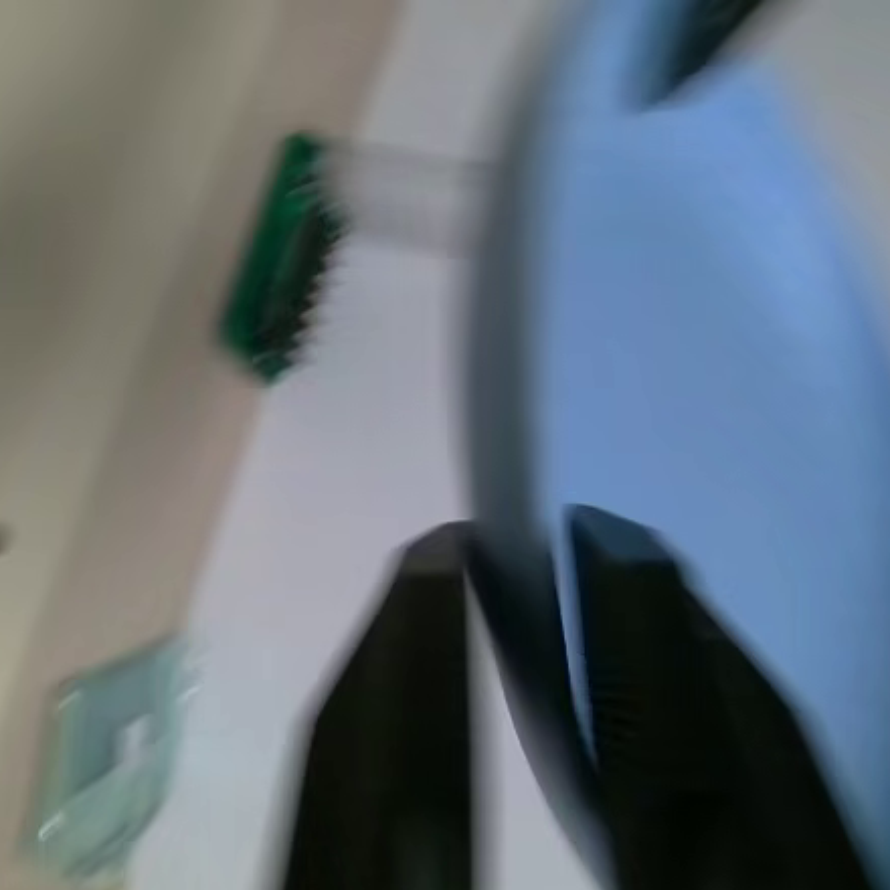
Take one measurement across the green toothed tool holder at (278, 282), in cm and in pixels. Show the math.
True span ≈ 16.2 cm
Edges: (248, 368), (326, 145)
Span in pixels = √((326 - 248)² + (368 - 145)²) = 236 px
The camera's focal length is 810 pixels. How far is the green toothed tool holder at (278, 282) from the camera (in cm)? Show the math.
Depth = focal length × true span / span in pixels = 810 × 16.2 / 236 = 55.6 cm
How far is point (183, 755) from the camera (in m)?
0.57
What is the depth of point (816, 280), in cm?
19.2
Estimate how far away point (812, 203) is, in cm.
19.0
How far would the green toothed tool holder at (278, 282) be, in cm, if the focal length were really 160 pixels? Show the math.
Depth = focal length × true span / span in pixels = 160 × 16.2 / 236 = 11.0 cm
